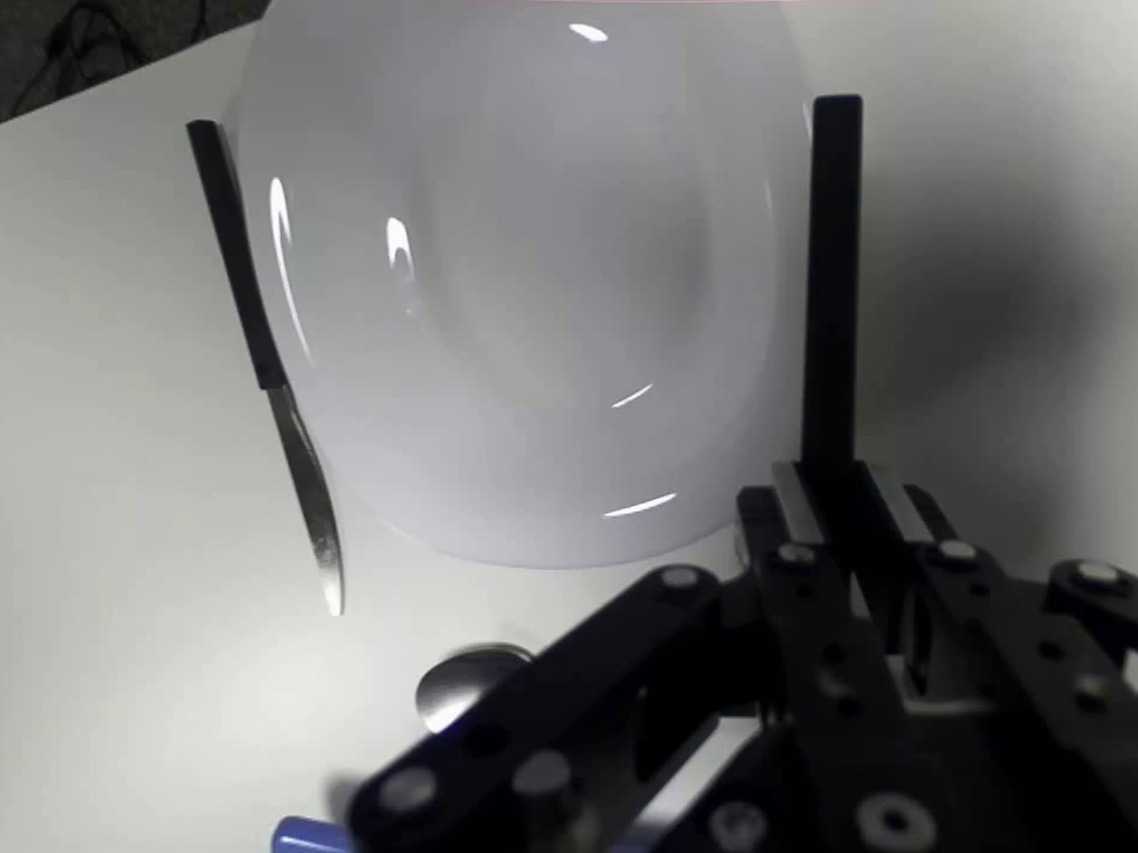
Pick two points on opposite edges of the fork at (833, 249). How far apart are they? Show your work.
Actual size ≈ 7.5 cm
Opposite edges: (826, 471), (838, 95)
Apparent size = √((838 − 826)² + (471 − 95)²) = 376 px
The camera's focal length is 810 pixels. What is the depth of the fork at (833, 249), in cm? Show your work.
Depth = focal length × actual size / apparent size = 810 × 7.5 / 376 = 16.2 cm
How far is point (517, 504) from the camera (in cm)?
28.8
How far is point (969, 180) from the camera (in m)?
0.23
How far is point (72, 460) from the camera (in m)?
0.44
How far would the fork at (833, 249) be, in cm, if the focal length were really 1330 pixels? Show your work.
Depth = focal length × actual size / apparent size = 1330 × 7.5 / 376 = 26.5 cm
